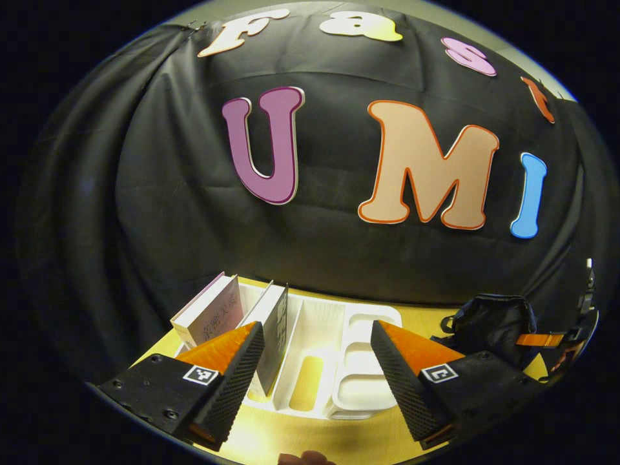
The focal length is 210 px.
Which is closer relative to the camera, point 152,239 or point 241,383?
point 241,383

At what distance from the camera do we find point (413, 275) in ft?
1.678

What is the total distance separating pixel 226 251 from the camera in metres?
0.627

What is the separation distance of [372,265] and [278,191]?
32.3 centimetres

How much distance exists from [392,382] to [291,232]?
478mm

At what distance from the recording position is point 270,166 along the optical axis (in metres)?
0.449

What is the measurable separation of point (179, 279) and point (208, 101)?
647mm

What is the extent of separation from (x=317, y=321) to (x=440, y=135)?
515 millimetres

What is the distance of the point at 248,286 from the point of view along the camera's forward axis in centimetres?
36.5

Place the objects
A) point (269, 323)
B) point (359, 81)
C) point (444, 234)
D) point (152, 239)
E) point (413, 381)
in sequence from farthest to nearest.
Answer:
point (152, 239)
point (444, 234)
point (359, 81)
point (269, 323)
point (413, 381)

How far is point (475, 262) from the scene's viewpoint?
0.444 m

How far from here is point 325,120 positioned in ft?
1.251

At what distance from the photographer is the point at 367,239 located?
485 millimetres

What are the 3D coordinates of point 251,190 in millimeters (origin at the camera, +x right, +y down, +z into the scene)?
(-148, -122, 499)

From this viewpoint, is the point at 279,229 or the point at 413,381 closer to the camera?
the point at 413,381

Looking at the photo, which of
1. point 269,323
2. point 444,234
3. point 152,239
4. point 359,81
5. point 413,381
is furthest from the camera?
point 152,239

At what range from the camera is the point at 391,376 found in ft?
0.266

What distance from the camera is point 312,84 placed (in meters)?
0.353

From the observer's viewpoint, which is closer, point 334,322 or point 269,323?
point 269,323

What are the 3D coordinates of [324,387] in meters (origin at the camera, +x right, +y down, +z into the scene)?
(0.025, 0.340, 0.293)

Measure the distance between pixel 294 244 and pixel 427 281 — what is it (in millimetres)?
404

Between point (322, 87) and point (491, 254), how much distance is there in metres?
0.661

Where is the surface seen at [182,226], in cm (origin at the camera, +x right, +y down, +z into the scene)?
(-40.1, -2.4, 56.1)
